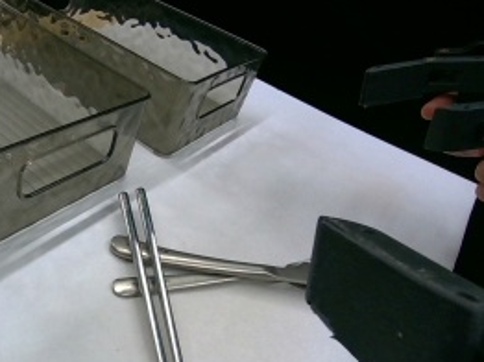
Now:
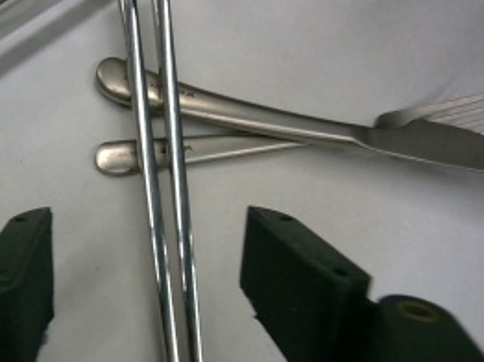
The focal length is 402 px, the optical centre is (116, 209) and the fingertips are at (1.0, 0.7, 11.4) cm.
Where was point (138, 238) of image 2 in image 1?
[141, 332]
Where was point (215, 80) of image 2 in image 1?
[180, 246]
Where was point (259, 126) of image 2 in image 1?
[210, 268]
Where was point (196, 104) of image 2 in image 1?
[171, 257]
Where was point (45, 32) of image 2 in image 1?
[80, 224]
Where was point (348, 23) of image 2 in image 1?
[256, 218]
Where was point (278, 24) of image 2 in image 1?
[214, 218]
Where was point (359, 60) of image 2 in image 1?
[266, 235]
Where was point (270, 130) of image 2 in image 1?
[217, 270]
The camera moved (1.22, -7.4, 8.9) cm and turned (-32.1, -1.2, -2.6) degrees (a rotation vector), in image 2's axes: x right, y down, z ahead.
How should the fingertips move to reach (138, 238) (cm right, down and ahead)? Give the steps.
Same point in image 1: (141, 332)
Lens distortion: small
With the camera's turn undone = (141, 332) rotated by (32.1, 1.2, 2.6) degrees = (149, 102)
Parallax in y = 102 - 238 = -136 px
Pixels from centre = 102 - 209 = -107 px
Depth = (focal length * move down - pixels from centre * move ahead) / parallax = (402 * (-7.4) - (-107) * 8.9) / (-136) = (-2974.8 - (-952.3)) / (-136) = -2022.5 / (-136) = 14.9 cm
Right of the camera = (x - centre x) * depth / focal length = (138 - 116) * 14.9 / 402 = 0.8 cm
Down from the camera = (y - centre y) * depth / focal length = (238 - 209) * 14.9 / 402 = 1.1 cm
Offset = (right, down, depth) - fingertips = (0.8, 1.1, 14.9) - (1.0, 0.7, 11.4) = (-0.2, 0.4, 3.5) cm
If I closed now, would that point be between the fingertips? no
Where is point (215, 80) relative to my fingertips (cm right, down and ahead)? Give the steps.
Same point in image 1: (180, 246)
Lens distortion: small
With the camera's turn undone = (180, 246) rotated by (32.1, 1.2, 2.6) degrees = (200, 9)
Parallax in y = 9 - 80 = -71 px
Pixels from centre = 9 - 209 = -200 px
Depth = (focal length * move down - pixels from centre * move ahead) / parallax = (402 * (-7.4) - (-200) * 8.9) / (-71) = (-2974.8 - (-1780)) / (-71) = -1194.8 / (-71) = 16.8 cm
Right of the camera = (x - centre x) * depth / focal length = (215 - 116) * 16.8 / 402 = 4.1 cm
Down from the camera = (y - centre y) * depth / focal length = (80 - 209) * 16.8 / 402 = -5.4 cm
Offset = (right, down, depth) - fingertips = (4.1, -5.4, 16.8) - (1.0, 0.7, 11.4) = (3.1, -6.1, 5.4) cm
If I closed now, would that point be between the fingertips? no
